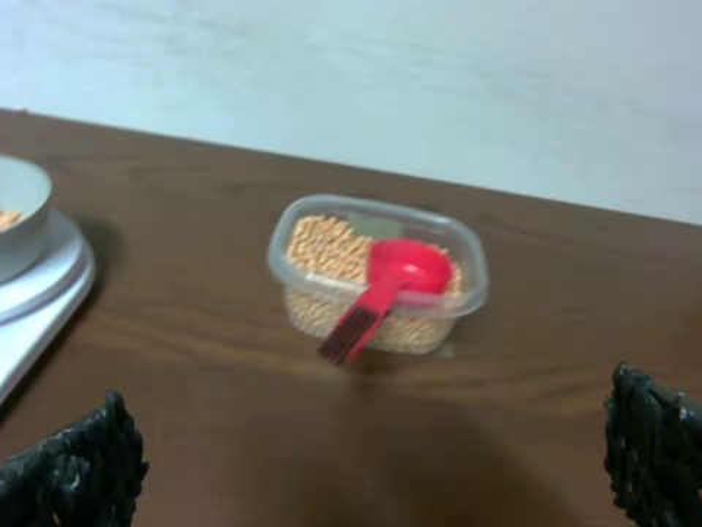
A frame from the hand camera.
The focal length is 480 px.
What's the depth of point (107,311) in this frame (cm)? Looks like 36.0 cm.
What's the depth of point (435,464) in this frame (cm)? Looks like 29.8 cm.
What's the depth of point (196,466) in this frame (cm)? Looks like 27.6 cm.
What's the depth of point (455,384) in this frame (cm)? Looks like 35.2 cm.
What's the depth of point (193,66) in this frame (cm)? Looks like 55.4 cm.
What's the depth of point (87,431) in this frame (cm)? Looks like 8.4 cm.
